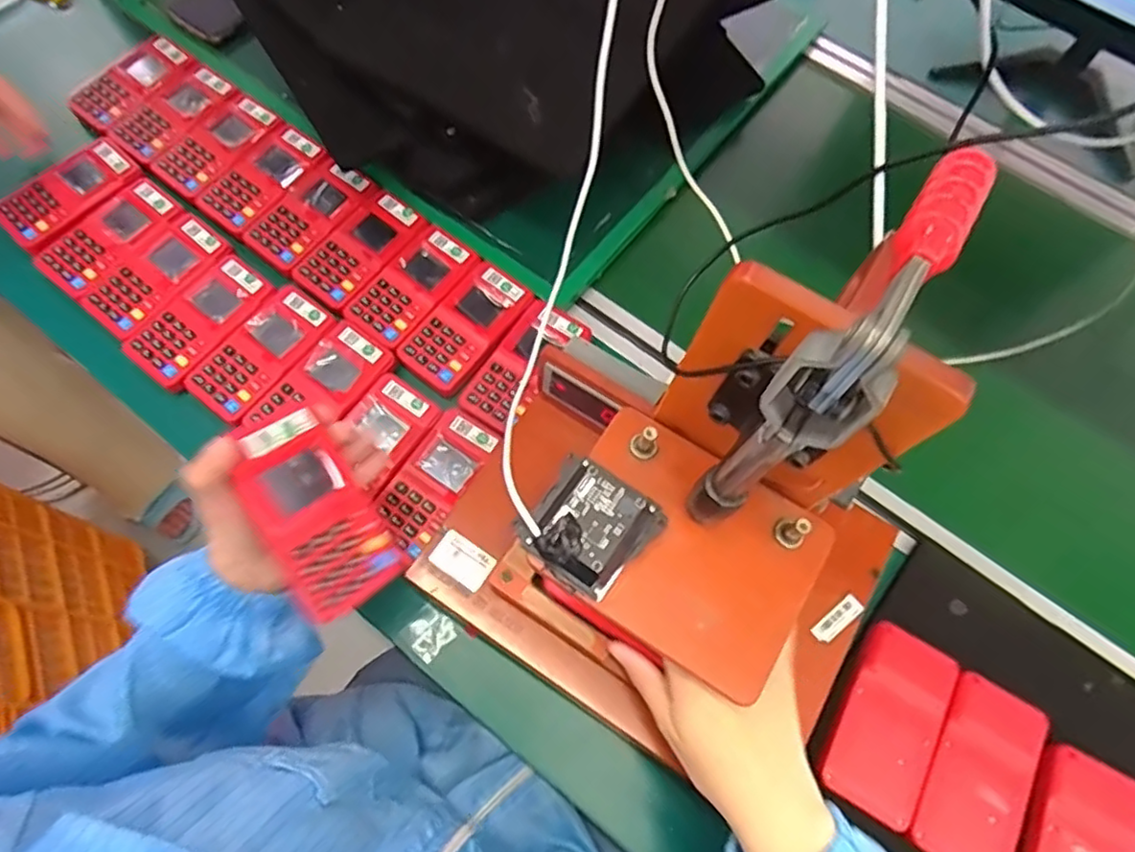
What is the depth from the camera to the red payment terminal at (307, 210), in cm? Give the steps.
Opposite edges: (263, 259), (354, 171)
Actual size parallel to the image plane ≈ 11.7 cm
Apparent size = √((354 − 263)² + (259 − 171)²) = 127 px
Focal length ≈ 640 px
Depth = focal length × actual size ÷ apparent size = 640 × 11.7 ÷ 127 = 59.0 cm
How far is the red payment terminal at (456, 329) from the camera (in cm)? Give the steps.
Opposite edges: (507, 273), (419, 379)
Actual size parallel to the image plane ≈ 11.9 cm
Apparent size = √((507 − 419)² + (379 − 273)²) = 138 px
Depth = focal length × actual size ÷ apparent size = 640 × 11.9 ÷ 138 = 55.2 cm
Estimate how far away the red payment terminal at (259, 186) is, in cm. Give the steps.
Opposite edges: (213, 220), (309, 137)
Actual size parallel to the image plane ≈ 12.0 cm
Apparent size = √((309 − 213)² + (220 − 137)²) = 127 px
Depth = focal length × actual size ÷ apparent size = 640 × 12.0 ÷ 127 = 60.5 cm
